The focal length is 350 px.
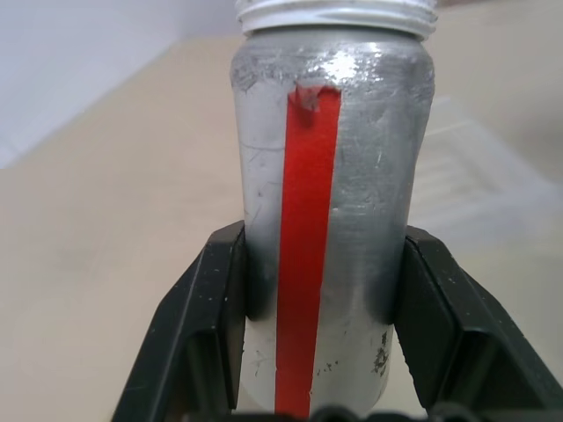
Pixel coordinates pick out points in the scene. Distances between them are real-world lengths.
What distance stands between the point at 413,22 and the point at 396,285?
0.06 metres

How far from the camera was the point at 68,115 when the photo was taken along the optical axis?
51.2 cm

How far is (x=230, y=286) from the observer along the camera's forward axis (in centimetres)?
7.0

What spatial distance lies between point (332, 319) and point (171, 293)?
0.116 ft

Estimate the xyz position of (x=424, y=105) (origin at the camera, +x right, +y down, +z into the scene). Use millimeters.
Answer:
(28, -21, 69)

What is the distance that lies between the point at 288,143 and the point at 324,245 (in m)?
0.02

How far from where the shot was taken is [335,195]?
66 millimetres

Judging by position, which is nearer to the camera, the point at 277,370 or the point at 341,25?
the point at 341,25

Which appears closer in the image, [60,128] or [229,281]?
[229,281]

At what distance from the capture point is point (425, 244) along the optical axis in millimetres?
79

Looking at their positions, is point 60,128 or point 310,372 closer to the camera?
point 310,372

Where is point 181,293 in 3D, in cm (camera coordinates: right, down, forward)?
(-2.0, 1.6, 6.8)

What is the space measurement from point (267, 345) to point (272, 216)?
0.121 feet

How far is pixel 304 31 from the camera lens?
0.204ft

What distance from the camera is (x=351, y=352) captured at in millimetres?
83

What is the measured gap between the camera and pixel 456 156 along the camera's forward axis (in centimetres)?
24.8

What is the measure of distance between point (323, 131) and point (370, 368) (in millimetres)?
63

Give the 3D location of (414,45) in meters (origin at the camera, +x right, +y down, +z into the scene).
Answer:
(0.025, -0.032, 0.066)

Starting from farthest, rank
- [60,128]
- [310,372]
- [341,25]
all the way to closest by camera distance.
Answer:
[60,128] > [310,372] > [341,25]

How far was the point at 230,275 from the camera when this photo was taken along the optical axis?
71 millimetres

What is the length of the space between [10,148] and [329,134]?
0.54 meters

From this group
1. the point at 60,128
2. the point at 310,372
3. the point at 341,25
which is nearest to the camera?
the point at 341,25

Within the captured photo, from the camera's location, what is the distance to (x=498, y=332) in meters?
0.06
